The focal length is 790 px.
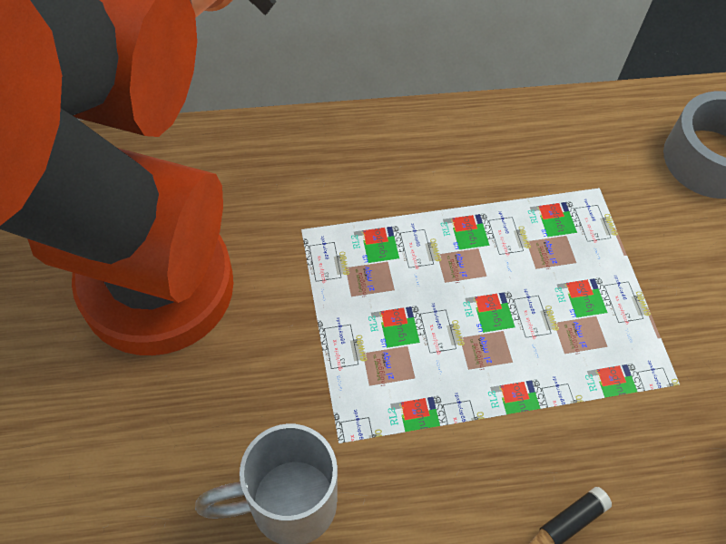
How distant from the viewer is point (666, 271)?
2.399ft

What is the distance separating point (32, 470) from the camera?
2.040 feet

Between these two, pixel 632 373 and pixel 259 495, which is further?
pixel 632 373

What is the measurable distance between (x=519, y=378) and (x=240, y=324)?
0.808ft

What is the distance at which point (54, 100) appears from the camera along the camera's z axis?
36.1cm

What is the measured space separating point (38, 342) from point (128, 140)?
0.226m

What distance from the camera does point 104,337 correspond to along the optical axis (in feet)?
2.163

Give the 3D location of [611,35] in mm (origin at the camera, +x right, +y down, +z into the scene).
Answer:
(386, -368, 1223)

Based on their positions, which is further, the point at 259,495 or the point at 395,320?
the point at 395,320

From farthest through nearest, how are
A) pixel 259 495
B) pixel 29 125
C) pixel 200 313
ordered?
pixel 200 313, pixel 259 495, pixel 29 125

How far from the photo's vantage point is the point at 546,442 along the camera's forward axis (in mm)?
646

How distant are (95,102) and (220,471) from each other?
0.992 ft

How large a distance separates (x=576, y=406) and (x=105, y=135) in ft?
1.711

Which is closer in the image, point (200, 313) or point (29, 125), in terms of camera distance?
point (29, 125)

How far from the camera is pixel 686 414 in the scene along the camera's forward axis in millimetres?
662

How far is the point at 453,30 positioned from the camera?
1.172m

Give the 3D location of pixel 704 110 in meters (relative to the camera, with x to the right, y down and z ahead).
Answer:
(0.342, -0.162, 0.786)

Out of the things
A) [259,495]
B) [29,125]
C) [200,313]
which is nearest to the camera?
[29,125]

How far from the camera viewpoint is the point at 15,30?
320 millimetres

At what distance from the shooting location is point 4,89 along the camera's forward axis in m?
0.323

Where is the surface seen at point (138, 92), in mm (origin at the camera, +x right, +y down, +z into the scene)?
(-146, -117, 509)

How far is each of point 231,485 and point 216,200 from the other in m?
0.221

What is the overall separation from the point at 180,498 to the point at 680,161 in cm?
55.8
